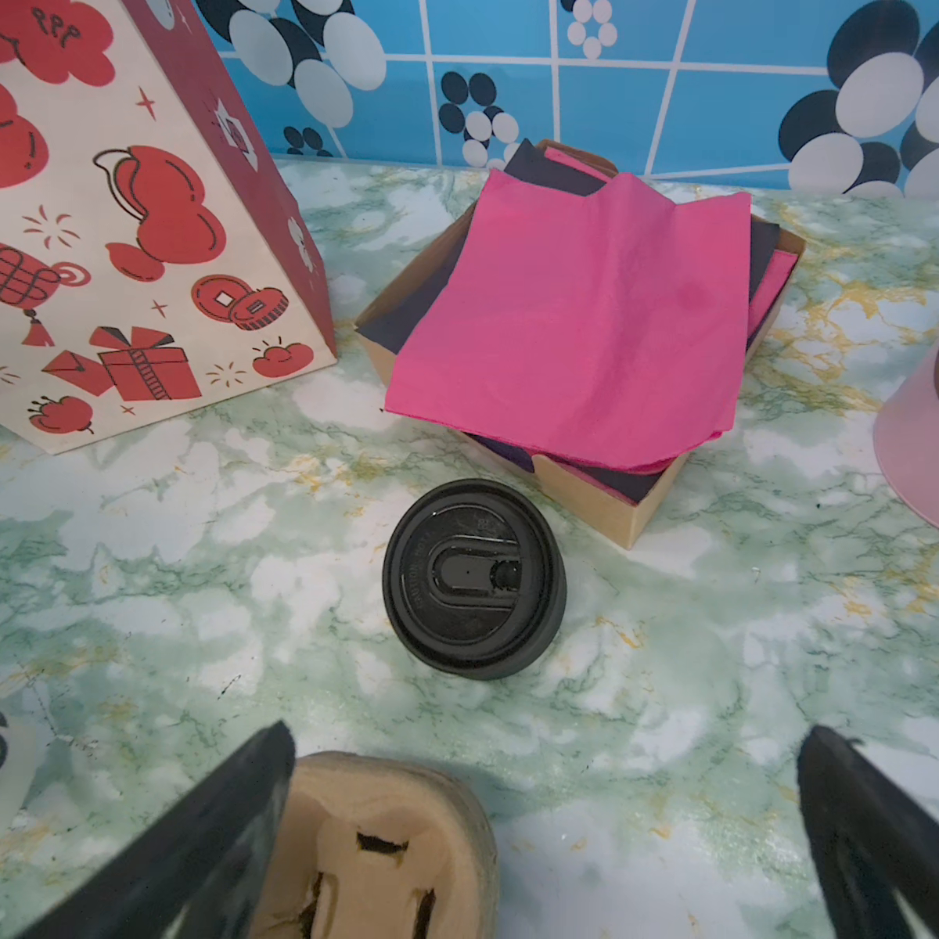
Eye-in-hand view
If the camera's axes are x forward, y left, z up, what are the coordinates of the lid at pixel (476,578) relative to the camera, in centimetres? [24.6, 3.1, -5.4]
